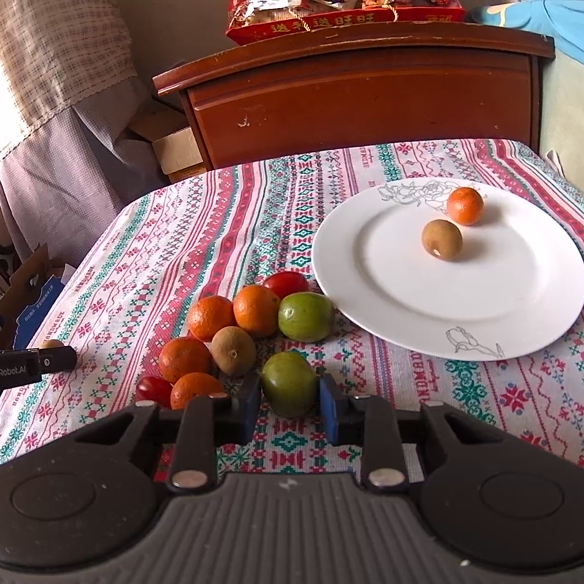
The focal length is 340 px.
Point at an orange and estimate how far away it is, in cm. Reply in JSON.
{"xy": [213, 313], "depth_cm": 20.0}
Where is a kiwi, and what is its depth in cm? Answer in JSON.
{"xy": [233, 349], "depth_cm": 18.3}
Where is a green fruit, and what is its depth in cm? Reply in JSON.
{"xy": [288, 378], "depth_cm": 13.8}
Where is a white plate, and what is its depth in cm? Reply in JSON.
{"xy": [512, 293], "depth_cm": 17.8}
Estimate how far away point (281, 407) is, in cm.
14.2
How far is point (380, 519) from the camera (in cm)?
4.5
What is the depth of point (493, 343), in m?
0.15
